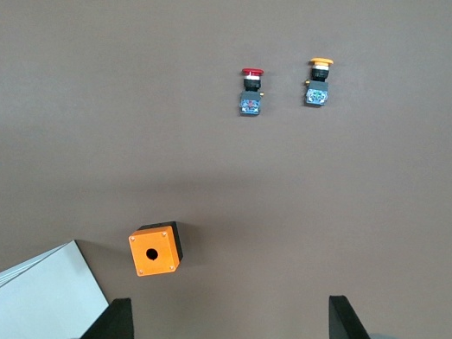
How about the orange box seen at x=157, y=253, does it exceed 0.06 m across?
Yes
